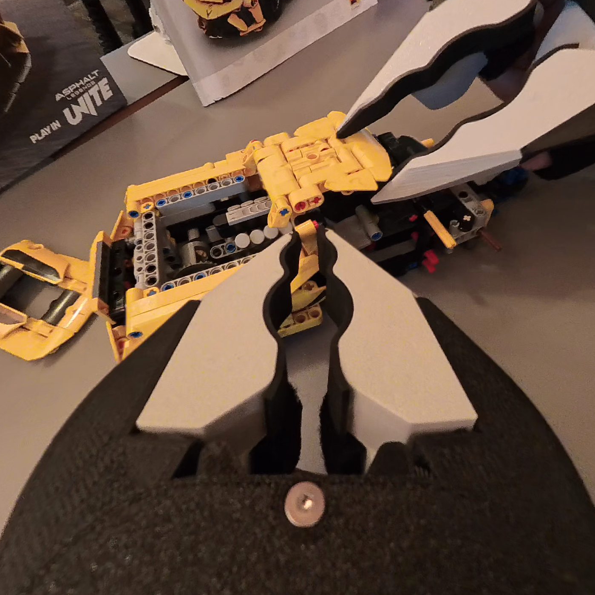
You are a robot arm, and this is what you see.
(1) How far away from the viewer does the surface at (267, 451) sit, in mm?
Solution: 172 millimetres
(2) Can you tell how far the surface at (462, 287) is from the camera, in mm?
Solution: 193 millimetres
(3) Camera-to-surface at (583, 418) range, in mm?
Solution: 153 millimetres
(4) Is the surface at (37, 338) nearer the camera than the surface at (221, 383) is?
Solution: no
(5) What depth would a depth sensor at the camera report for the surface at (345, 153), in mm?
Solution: 164 millimetres
